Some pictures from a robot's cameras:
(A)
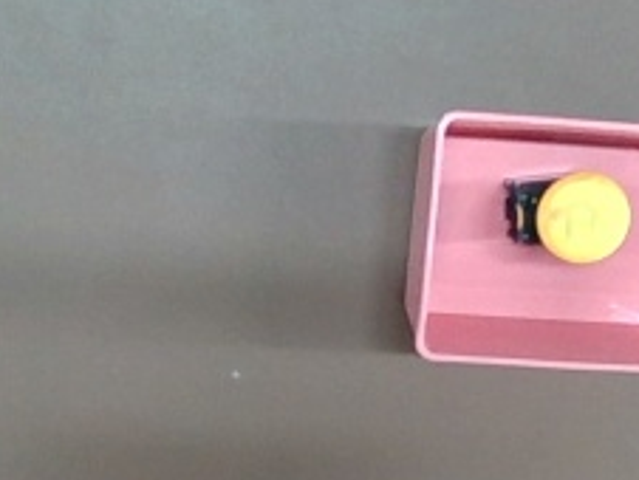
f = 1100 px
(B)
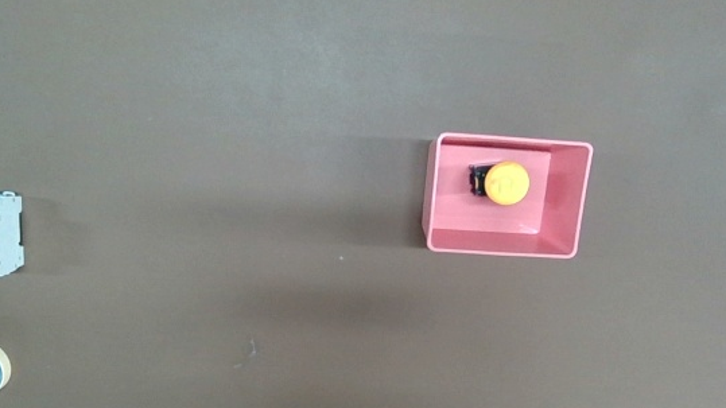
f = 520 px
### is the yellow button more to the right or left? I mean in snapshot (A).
right

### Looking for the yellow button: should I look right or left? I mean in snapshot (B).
right

